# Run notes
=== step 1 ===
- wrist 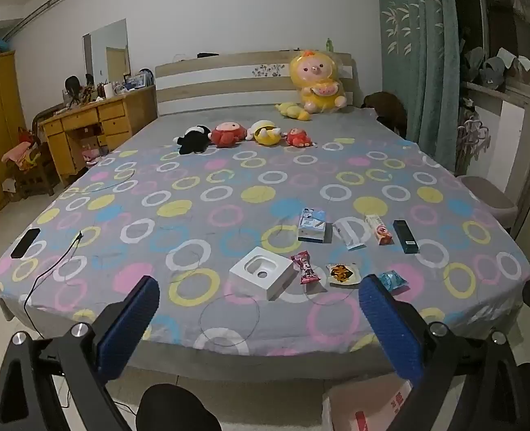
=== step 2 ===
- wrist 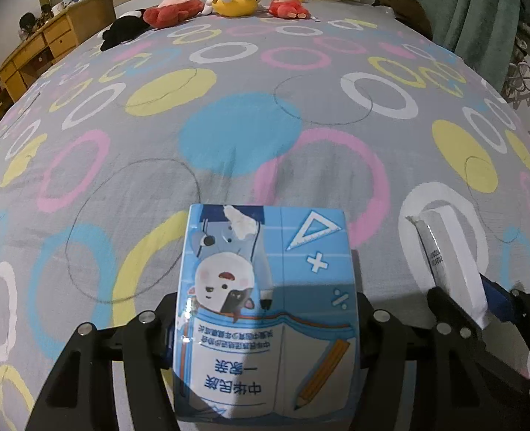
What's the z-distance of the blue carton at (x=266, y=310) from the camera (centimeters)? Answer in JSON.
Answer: {"answer_cm": 6.8}
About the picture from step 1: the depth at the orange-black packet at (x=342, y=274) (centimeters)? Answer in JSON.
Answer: {"answer_cm": 48.9}
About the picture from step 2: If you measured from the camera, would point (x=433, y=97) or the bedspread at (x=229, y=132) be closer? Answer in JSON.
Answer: {"answer": "bedspread at (x=229, y=132)"}
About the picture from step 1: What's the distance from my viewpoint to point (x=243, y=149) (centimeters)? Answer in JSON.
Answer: {"answer_cm": 117.3}
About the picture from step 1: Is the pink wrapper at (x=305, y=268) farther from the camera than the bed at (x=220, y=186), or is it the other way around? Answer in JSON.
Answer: {"answer": "bed"}
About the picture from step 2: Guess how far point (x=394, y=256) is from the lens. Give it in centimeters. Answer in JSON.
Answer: {"answer_cm": 12.3}
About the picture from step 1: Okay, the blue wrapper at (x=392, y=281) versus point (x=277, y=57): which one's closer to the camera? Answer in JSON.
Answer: {"answer": "blue wrapper at (x=392, y=281)"}
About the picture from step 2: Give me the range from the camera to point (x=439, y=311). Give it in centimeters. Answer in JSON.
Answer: {"answer_cm": 9.6}
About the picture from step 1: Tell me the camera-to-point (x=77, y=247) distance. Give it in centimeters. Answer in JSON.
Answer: {"answer_cm": 58.7}
